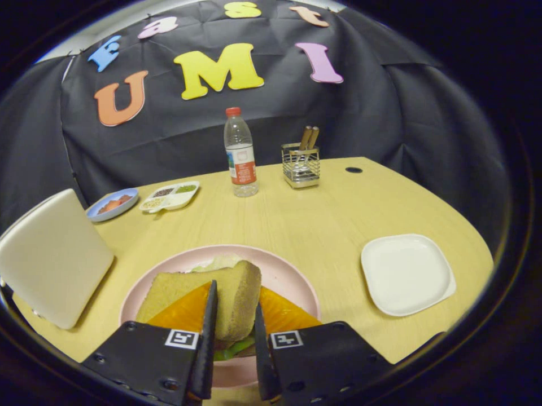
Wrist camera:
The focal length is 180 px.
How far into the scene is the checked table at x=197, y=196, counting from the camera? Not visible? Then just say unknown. unknown
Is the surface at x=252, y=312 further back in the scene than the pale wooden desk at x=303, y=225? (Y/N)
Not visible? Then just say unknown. N
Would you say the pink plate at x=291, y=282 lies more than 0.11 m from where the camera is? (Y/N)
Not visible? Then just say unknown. Y
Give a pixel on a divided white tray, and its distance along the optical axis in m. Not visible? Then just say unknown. x=169, y=196, 0.429 m
